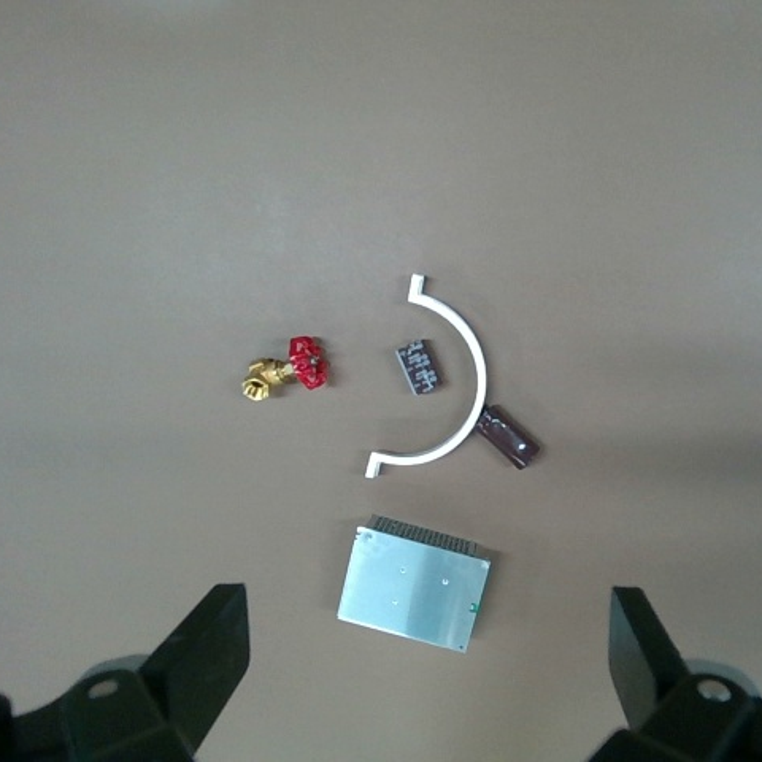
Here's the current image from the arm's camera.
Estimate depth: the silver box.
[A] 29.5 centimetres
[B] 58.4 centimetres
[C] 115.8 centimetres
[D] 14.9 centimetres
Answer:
B
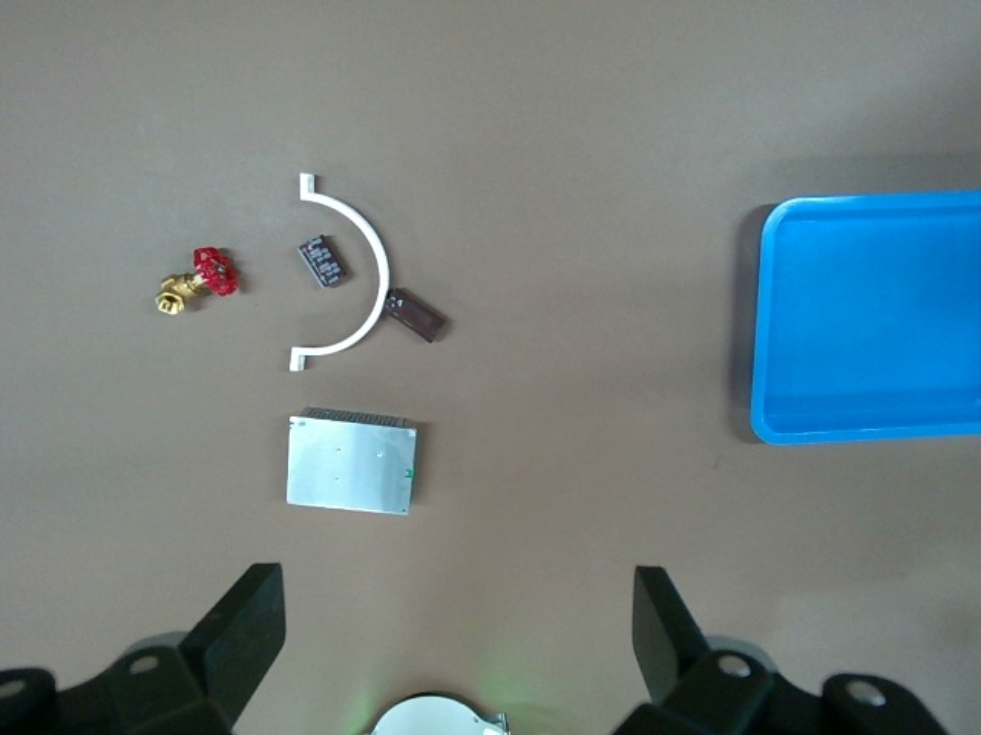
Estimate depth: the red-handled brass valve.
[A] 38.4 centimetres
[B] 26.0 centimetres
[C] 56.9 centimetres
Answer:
C
